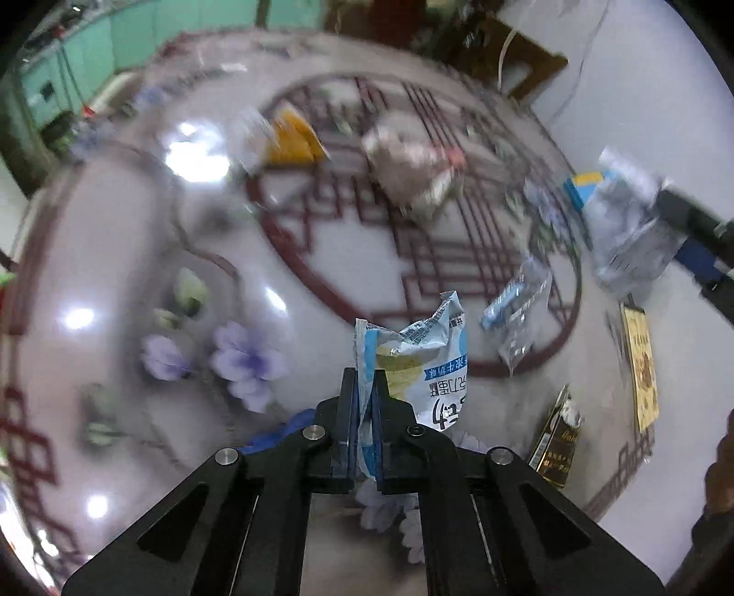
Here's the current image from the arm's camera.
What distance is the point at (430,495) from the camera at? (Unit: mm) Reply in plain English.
The camera is 55 millimeters from the point at (430,495).
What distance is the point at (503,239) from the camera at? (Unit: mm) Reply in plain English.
The camera is 260 millimeters from the point at (503,239).
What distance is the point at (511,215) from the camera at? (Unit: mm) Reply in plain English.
The camera is 283 millimeters from the point at (511,215).
